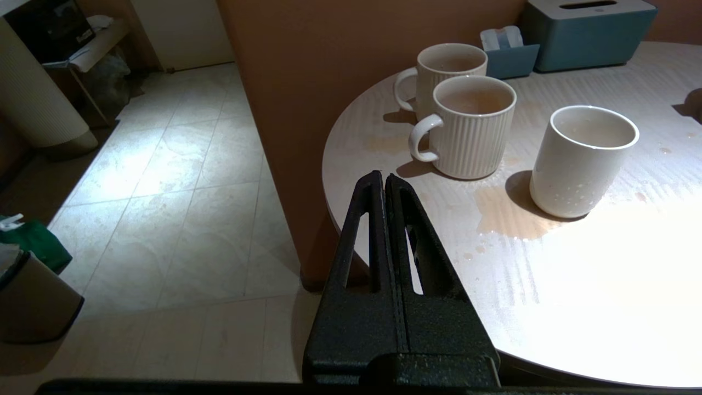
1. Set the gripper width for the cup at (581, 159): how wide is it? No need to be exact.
The cup at (581, 159): about 79 mm.
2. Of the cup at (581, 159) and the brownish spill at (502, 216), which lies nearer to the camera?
the cup
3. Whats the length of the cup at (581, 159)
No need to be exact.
close to 121 mm
